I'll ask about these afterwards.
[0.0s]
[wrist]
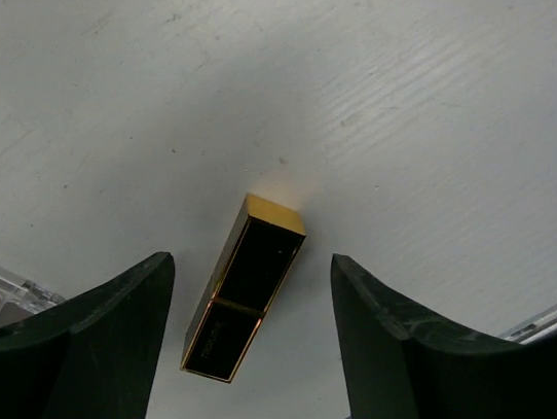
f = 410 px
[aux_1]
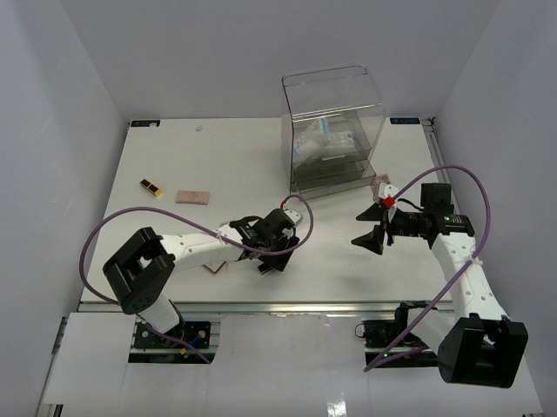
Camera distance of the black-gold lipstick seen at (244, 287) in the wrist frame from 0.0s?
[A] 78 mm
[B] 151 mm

B

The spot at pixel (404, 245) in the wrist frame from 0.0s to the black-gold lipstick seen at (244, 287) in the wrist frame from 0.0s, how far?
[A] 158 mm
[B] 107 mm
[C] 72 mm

C

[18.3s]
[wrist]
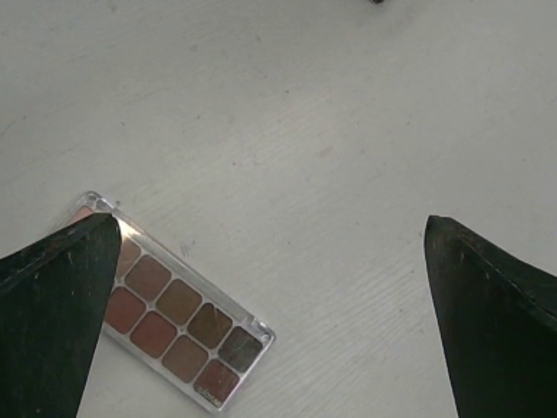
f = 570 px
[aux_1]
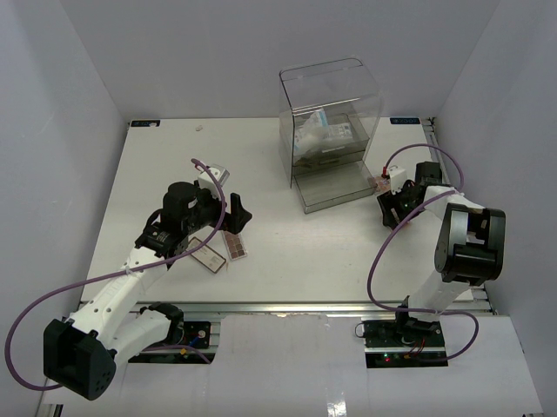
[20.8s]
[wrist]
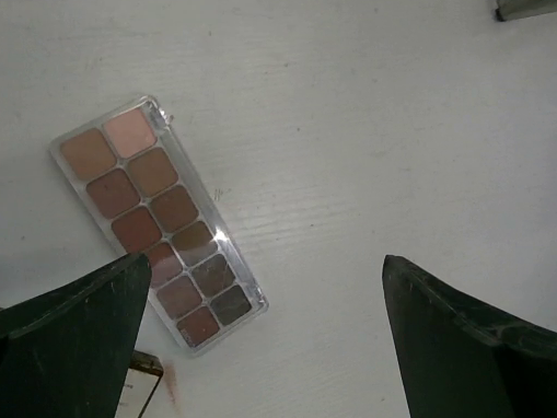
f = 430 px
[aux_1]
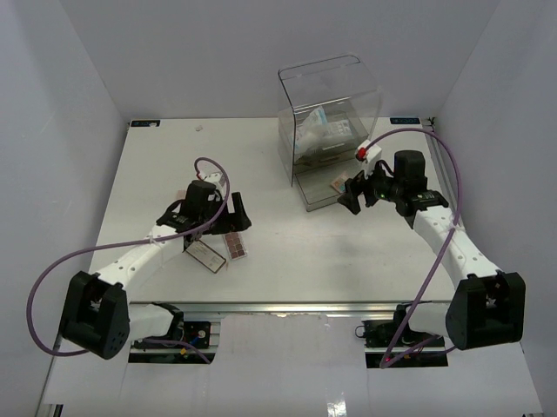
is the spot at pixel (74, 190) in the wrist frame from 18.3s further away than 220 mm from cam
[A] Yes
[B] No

A

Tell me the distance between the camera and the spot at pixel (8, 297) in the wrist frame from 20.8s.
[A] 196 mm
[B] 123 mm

A

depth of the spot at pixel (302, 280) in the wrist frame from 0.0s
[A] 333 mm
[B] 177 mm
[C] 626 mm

B

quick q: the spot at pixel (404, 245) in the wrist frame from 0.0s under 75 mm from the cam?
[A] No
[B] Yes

A

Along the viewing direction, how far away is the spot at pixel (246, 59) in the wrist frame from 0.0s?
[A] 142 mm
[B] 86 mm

A

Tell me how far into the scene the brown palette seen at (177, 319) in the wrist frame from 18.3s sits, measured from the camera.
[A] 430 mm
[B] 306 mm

B

